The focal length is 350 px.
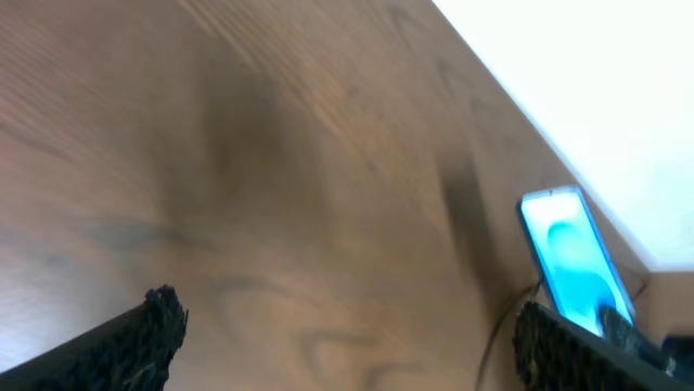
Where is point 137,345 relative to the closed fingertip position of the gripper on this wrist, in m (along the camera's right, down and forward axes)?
(-0.048, 0.001, -0.015)

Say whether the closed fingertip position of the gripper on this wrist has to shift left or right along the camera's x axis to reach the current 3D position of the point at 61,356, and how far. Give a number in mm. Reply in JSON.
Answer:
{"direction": "left", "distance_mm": 51}

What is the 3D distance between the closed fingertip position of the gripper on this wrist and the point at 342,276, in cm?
31.2

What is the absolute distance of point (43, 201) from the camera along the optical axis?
26.5cm

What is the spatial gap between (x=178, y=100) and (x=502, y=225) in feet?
1.695

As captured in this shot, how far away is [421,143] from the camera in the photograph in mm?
518

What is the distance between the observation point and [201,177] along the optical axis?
0.334 metres

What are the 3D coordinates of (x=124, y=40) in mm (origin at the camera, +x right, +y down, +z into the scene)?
(-205, -141, 316)

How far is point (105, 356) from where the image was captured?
0.070 m

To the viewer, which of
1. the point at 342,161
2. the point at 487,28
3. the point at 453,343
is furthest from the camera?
the point at 487,28

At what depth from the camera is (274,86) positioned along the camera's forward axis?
396 mm

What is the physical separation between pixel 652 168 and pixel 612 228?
0.668ft

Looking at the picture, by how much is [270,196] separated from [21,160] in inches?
7.80

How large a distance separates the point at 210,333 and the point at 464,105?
20.01 inches

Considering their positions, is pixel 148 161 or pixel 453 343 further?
pixel 453 343

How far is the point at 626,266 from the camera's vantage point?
85.6 cm

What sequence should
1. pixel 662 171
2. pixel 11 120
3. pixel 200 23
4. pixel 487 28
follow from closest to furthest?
1. pixel 11 120
2. pixel 200 23
3. pixel 487 28
4. pixel 662 171

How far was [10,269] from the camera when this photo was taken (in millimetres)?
249

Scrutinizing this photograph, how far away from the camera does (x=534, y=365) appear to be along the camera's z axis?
8.7cm

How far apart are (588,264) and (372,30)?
39.6 centimetres

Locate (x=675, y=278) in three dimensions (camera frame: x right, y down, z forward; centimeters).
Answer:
(84.2, 21.3, 90.5)

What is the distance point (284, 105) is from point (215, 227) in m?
0.156

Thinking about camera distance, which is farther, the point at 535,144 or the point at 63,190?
the point at 535,144

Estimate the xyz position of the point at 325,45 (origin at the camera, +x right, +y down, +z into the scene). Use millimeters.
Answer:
(-31, -193, 448)

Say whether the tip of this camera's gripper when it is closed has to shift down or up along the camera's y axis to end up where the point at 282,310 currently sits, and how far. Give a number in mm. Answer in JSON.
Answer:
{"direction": "down", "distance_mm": 81}

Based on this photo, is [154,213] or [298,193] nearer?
[154,213]

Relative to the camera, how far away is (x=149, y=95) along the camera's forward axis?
12.59 inches
